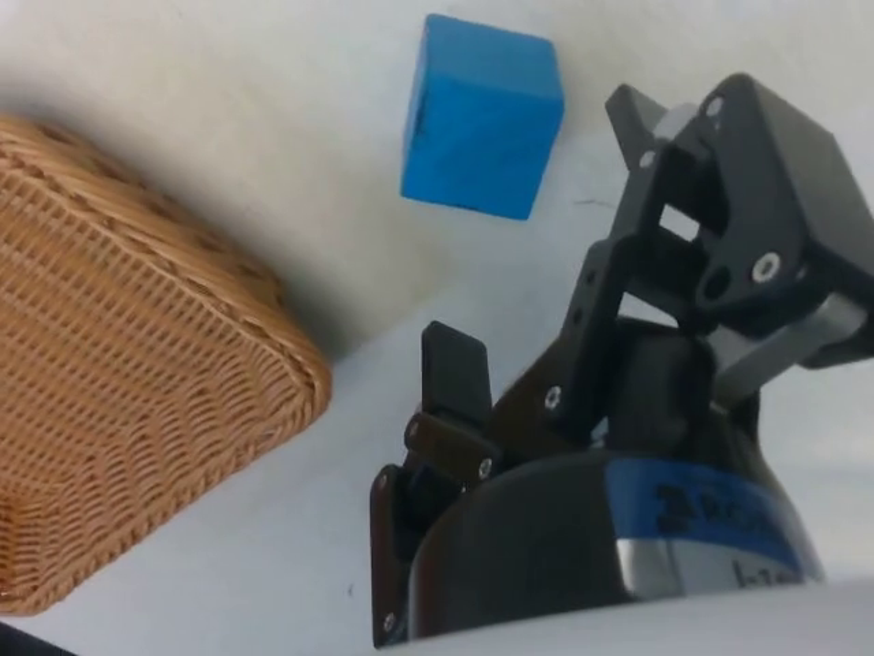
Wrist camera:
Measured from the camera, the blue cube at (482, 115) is 28.0 centimetres away.
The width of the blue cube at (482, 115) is 5.1 centimetres.
